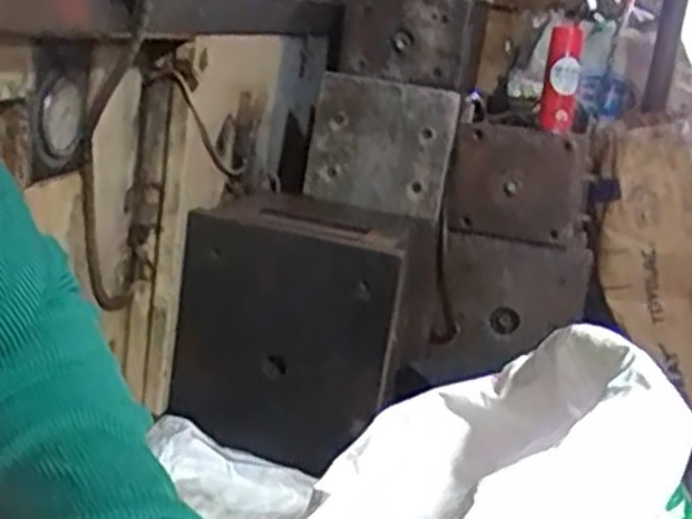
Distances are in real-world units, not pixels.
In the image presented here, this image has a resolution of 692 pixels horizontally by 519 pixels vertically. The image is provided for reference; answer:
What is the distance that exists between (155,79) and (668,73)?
1.580m

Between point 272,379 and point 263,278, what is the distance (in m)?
0.162

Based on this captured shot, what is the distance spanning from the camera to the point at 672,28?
2562 mm

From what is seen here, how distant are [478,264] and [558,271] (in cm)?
15.4

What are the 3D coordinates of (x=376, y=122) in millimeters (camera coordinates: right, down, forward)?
(55, -249, 1695)

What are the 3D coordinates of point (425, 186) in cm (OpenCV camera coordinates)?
(14.0, -12.9, 164.4)

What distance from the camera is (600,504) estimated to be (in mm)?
591

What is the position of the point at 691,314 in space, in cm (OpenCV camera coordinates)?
(74.6, 11.8, 201.2)

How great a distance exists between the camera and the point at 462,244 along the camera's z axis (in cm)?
180.2

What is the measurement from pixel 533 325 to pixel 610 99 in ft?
3.315

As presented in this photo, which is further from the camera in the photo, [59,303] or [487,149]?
[487,149]

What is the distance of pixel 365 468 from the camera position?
2.904ft

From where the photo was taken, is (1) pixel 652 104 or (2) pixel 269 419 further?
(1) pixel 652 104

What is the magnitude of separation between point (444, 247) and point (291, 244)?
376 mm

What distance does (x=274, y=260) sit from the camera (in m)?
1.491

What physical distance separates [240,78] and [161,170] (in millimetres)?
273

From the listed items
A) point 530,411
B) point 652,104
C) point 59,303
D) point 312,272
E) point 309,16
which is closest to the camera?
point 59,303

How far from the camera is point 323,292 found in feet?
4.809

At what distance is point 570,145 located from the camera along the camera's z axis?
5.620 ft

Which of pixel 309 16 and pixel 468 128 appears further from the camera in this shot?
pixel 309 16

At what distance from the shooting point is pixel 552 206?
171.9 cm

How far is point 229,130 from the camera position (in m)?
1.607

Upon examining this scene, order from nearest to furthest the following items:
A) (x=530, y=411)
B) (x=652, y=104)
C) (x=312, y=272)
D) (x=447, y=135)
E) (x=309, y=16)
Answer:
(x=530, y=411), (x=312, y=272), (x=447, y=135), (x=309, y=16), (x=652, y=104)
